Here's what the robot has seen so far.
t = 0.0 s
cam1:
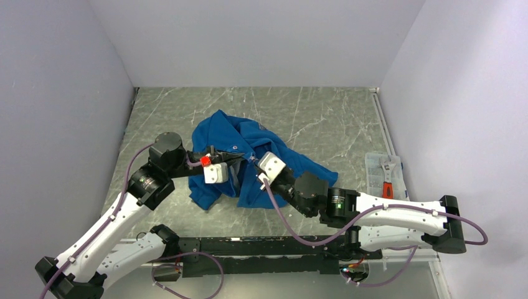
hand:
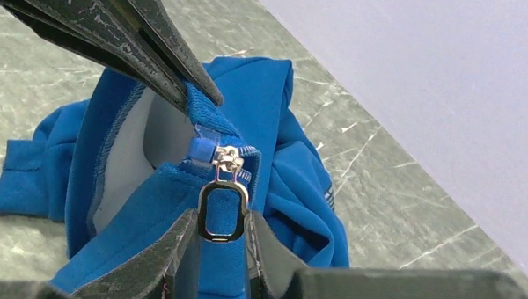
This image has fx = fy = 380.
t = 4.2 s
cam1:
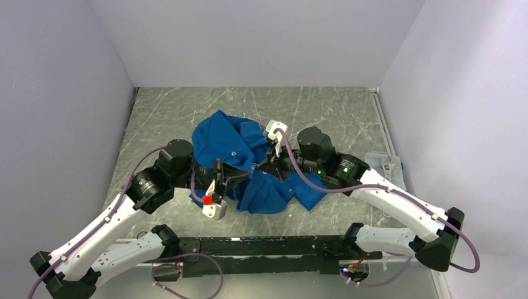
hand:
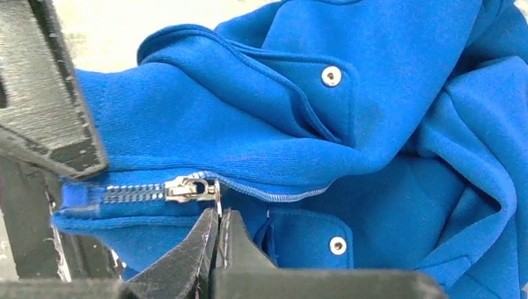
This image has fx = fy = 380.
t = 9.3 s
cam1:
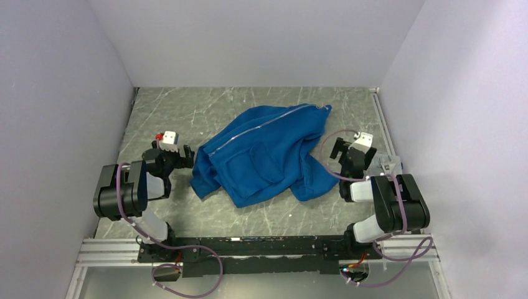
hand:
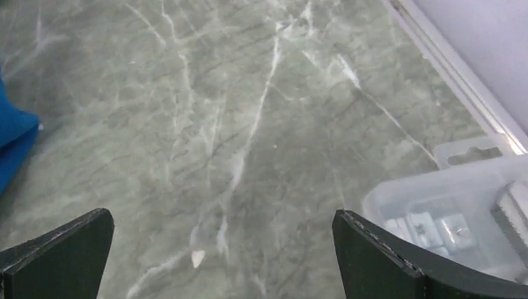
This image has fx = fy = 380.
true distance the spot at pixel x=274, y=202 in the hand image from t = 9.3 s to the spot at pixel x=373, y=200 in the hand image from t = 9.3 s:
6 cm
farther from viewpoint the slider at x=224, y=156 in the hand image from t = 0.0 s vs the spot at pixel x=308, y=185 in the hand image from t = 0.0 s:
the spot at pixel x=308, y=185 in the hand image from t = 0.0 s
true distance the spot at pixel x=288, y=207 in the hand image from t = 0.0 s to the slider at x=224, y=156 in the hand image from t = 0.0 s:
26 cm
